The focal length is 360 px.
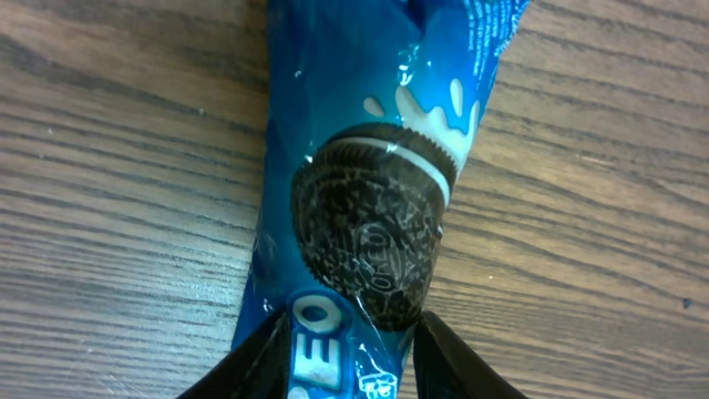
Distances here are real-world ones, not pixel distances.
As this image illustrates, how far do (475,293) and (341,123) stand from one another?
9.3cm

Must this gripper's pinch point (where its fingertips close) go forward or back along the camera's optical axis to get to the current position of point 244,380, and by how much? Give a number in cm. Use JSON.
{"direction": "back", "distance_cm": 3.5}

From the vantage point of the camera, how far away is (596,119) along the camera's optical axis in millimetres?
117

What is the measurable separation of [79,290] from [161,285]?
0.024 m

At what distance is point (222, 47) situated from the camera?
0.094 metres

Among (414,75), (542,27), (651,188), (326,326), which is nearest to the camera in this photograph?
(414,75)

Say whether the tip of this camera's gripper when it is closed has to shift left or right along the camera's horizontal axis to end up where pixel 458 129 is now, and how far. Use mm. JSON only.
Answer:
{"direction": "right", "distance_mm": 21}

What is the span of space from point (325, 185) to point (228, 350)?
85 mm

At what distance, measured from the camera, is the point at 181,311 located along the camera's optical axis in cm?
11.6

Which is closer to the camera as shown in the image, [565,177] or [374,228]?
[374,228]

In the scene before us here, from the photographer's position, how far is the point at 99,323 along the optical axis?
0.372 ft

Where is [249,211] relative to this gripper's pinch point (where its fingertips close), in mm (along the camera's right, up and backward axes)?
(-31, 31, -15)

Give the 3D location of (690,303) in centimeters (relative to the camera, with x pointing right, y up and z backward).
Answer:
(14.2, -4.4, -14.9)

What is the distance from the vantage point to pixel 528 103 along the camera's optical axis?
11.2 centimetres

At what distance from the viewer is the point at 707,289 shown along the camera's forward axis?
0.485 feet

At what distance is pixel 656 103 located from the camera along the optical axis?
118 mm

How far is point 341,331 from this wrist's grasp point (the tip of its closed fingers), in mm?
11

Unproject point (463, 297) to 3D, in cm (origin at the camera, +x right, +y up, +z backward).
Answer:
(4.1, -3.6, -13.1)

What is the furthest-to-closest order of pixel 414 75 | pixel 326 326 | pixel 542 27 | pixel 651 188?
1. pixel 651 188
2. pixel 542 27
3. pixel 326 326
4. pixel 414 75

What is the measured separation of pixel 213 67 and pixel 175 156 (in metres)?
0.027

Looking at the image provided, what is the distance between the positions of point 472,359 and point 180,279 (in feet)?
0.294

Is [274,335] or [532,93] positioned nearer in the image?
[274,335]

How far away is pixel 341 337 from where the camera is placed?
8.5 centimetres

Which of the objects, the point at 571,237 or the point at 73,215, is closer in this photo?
the point at 73,215

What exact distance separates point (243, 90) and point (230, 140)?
0.57 inches

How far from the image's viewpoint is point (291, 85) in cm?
7.2

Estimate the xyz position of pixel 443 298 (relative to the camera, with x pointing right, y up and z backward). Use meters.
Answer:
(0.033, -0.037, -0.130)
